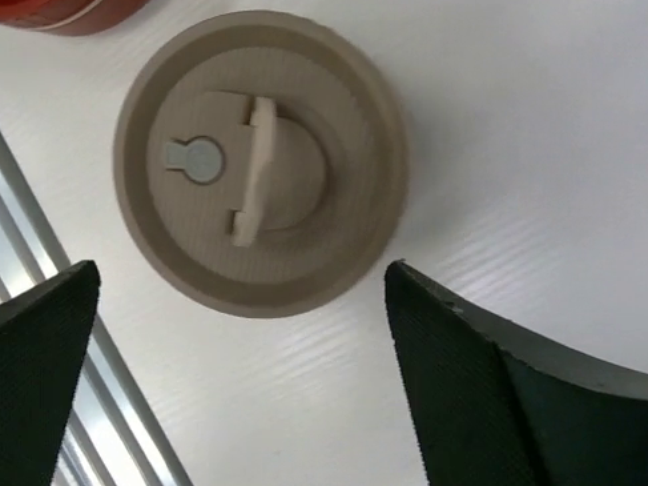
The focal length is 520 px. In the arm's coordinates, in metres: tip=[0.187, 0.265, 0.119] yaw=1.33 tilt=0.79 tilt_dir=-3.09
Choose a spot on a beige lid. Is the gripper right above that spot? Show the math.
Beige lid: pixel (261, 172)
Spot straight below the gripper: (278, 237)
Error right in the image ~ -0.003 m
Error up in the image ~ 0.025 m
Image right, in the arm's axes = (cos(yaw), sin(yaw)) = (cos(1.33), sin(1.33)) = (0.238, 0.971)
Image up, in the arm's axes = (-sin(yaw), cos(yaw)) = (-0.971, 0.238)
Move = error right * image right + error up * image up = -0.003 * (0.238, 0.971) + 0.025 * (-0.971, 0.238) = (-0.025, 0.003) m
New position = tip + move = (0.187, 0.265) + (-0.025, 0.003) = (0.162, 0.268) m
Distance to move = sqrt((-0.025)**2 + 0.003**2) = 0.025 m
Lined up (within 0.02 m)? 0.025 >= 0.02, so no
